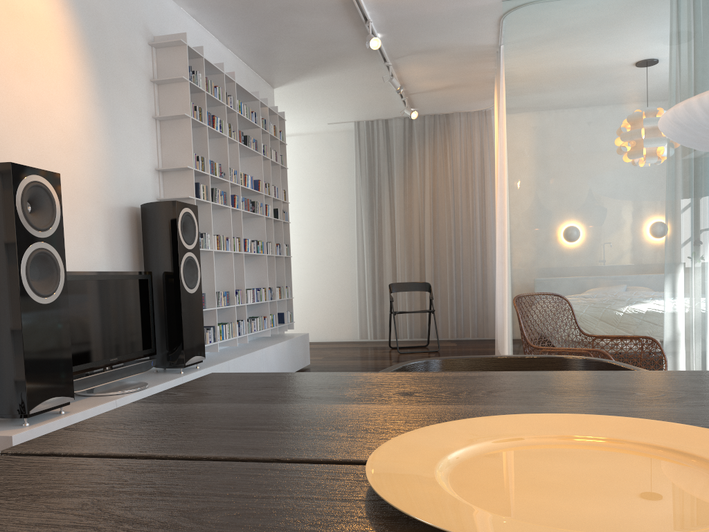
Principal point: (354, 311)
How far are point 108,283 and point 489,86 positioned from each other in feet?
15.7

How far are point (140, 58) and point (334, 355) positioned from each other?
3807 mm

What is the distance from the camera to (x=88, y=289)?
292cm

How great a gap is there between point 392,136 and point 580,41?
3460 mm

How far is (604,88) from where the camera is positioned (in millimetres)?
4282

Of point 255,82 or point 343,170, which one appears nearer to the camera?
point 255,82

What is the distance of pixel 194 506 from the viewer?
482 millimetres

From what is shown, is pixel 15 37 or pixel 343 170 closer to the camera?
pixel 15 37

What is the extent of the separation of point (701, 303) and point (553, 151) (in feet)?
4.83

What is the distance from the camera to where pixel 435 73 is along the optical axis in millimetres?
5929

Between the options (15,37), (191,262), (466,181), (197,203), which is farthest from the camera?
(466,181)

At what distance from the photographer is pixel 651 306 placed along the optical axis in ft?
14.1

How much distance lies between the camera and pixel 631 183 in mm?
4285

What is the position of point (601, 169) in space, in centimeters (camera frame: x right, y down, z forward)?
(174, -101, 432)

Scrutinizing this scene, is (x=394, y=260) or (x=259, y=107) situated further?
(x=394, y=260)

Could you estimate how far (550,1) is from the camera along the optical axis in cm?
432

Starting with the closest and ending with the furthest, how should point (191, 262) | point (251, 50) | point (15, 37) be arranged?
point (15, 37) → point (191, 262) → point (251, 50)

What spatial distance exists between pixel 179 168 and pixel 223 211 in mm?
661

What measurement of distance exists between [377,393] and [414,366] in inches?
15.6

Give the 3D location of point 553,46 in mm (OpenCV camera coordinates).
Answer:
(1409, -1882, 4333)

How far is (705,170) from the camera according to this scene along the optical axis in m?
4.18

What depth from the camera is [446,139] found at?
24.3 feet

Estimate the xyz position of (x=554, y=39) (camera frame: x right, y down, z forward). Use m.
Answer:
(1.42, -1.92, 4.33)
